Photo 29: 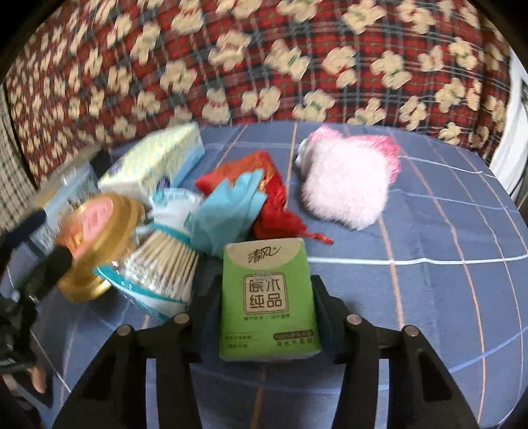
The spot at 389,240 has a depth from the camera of 15 centimetres.
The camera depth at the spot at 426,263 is 13 centimetres.
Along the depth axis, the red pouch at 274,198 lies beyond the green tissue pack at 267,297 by 6 centimetres.
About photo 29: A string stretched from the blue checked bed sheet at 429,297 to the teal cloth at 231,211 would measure 16 centimetres.
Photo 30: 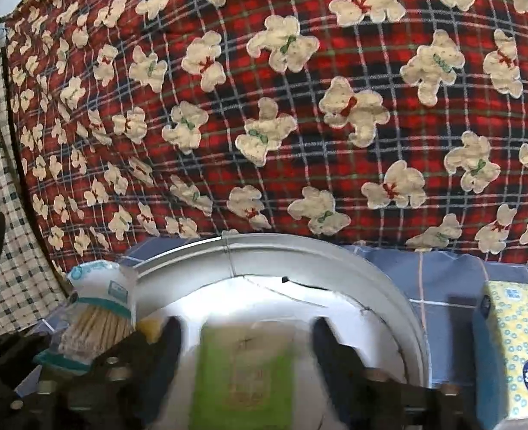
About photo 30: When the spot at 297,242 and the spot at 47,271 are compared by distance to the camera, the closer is the spot at 297,242.
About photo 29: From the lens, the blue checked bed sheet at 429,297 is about 11 centimetres away.
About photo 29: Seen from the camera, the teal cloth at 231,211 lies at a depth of 14 centimetres.
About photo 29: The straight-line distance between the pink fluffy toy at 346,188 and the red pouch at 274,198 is 6 centimetres.
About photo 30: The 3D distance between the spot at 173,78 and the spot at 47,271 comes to 72 centimetres.
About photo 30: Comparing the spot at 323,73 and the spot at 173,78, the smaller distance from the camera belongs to the spot at 323,73.
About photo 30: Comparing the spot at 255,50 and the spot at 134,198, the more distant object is the spot at 134,198.
